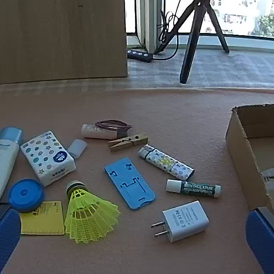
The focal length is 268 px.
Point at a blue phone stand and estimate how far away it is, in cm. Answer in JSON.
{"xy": [129, 183], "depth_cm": 34.7}
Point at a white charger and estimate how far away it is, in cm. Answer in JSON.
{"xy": [181, 224], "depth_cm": 28.4}
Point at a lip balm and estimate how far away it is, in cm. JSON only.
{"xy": [194, 188], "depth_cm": 32.8}
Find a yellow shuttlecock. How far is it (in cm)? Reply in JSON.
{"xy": [89, 212], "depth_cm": 28.3}
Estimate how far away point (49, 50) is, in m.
0.51
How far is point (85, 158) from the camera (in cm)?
38.8
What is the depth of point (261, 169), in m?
0.35
